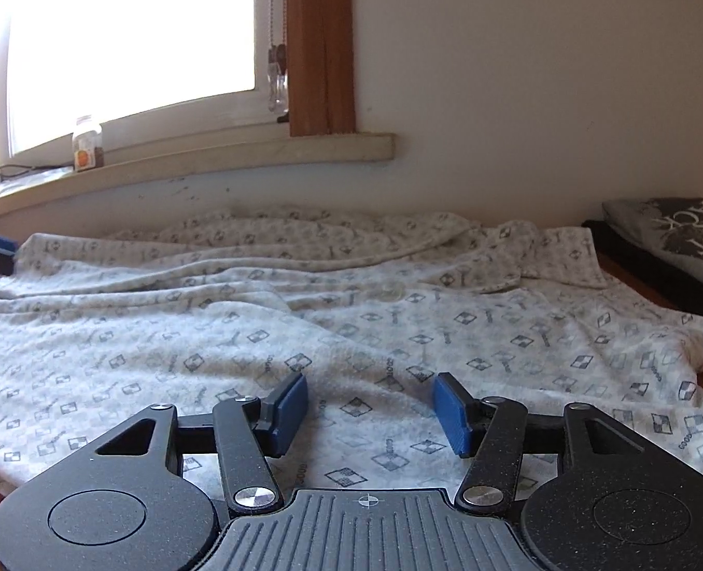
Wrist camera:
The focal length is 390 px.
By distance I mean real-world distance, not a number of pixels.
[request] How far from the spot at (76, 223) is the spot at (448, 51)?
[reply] The spot at (448, 51) and the spot at (76, 223) are 53.2 centimeters apart.
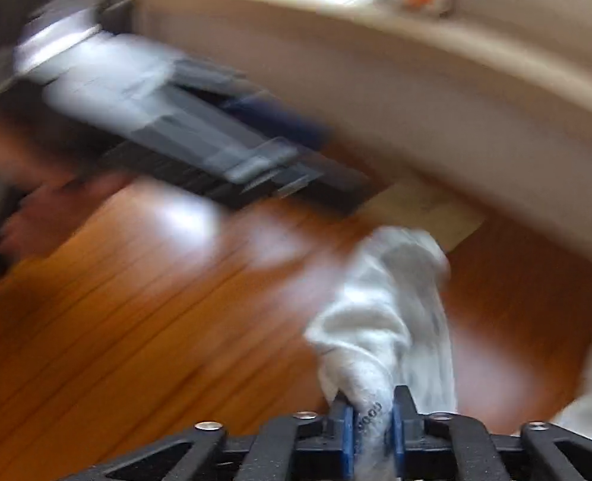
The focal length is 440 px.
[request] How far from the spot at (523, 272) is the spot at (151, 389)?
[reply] The spot at (151, 389) and the spot at (523, 272) are 22.4 centimeters apart.
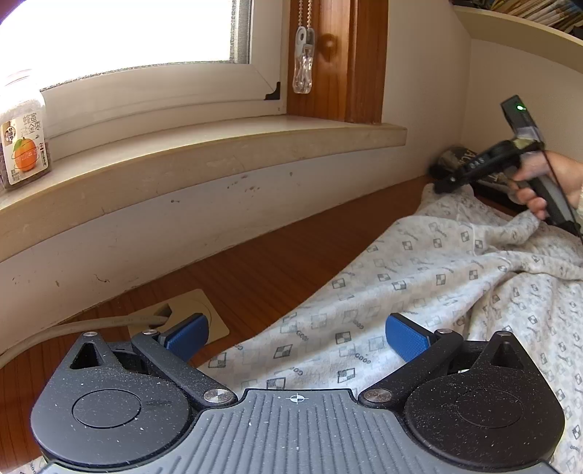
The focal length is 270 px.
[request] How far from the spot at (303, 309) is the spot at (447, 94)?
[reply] The spot at (447, 94) and the spot at (303, 309) are 66.1 centimeters apart.
